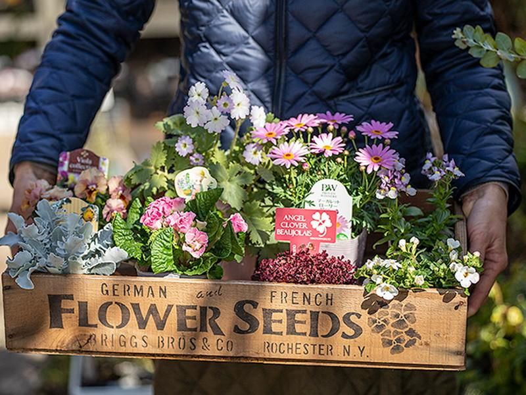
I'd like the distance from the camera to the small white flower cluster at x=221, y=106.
Roughly 1.38 m.
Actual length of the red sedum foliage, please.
Roughly 0.11 m.
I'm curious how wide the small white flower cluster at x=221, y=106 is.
Roughly 0.09 m.
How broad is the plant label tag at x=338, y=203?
Roughly 0.05 m.
